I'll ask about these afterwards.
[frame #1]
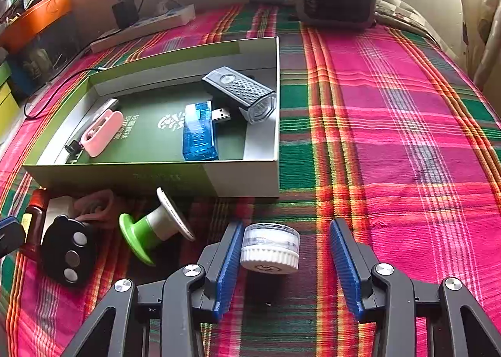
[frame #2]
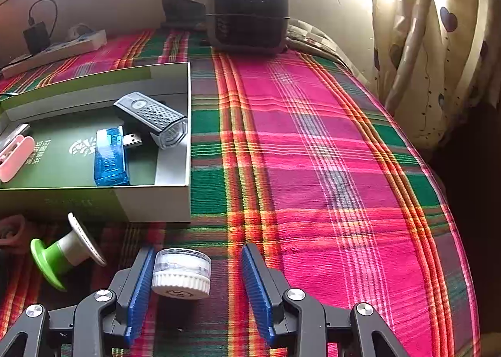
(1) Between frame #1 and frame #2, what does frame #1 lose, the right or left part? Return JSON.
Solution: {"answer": "right"}
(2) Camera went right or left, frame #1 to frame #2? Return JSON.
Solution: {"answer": "right"}
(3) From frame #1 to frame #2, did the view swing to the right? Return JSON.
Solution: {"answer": "yes"}
